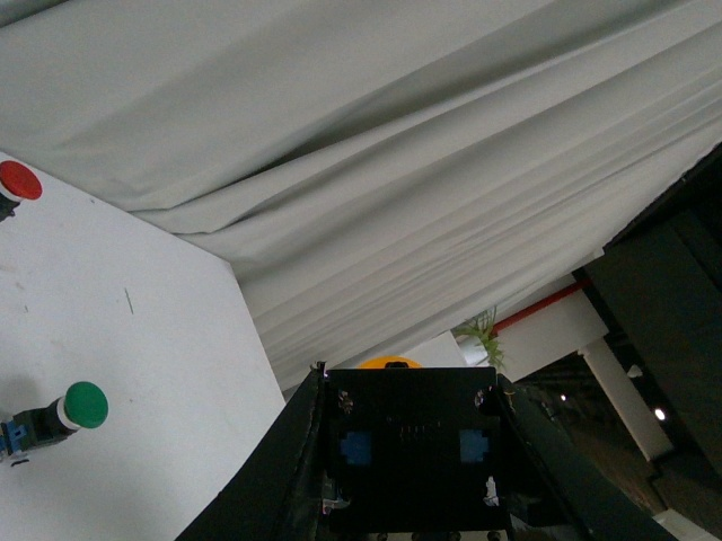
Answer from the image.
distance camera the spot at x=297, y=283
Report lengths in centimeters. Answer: 101.6 cm
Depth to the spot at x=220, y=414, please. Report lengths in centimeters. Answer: 66.4 cm
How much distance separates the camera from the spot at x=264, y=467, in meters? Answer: 0.068 m
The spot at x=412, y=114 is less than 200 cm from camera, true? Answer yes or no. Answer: yes
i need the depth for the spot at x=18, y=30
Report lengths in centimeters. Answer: 37.1 cm
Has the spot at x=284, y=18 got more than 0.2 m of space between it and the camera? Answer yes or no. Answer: yes
